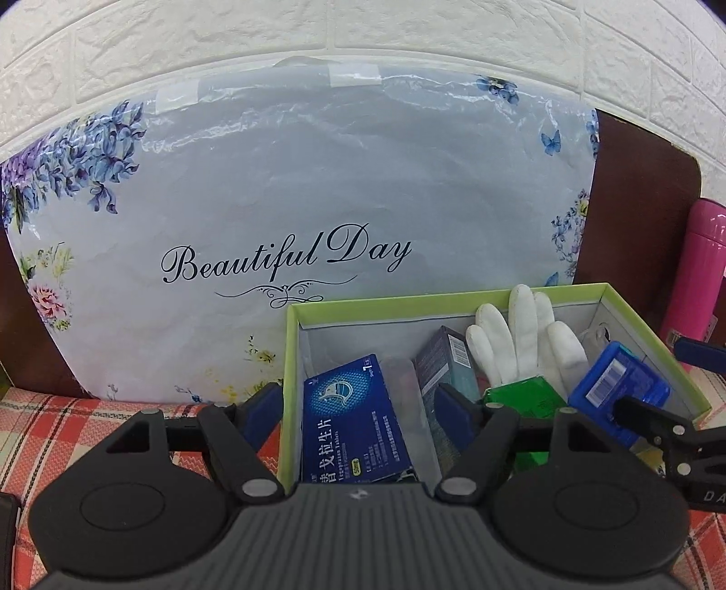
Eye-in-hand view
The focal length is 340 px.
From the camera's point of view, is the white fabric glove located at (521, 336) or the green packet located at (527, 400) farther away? the white fabric glove
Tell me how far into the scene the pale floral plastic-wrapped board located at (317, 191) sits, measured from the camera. 197mm
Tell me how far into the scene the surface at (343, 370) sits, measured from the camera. 236mm
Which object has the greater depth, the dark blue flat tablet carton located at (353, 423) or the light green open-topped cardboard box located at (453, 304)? the light green open-topped cardboard box
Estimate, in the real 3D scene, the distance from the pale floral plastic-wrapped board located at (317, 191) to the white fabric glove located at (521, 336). 179mm
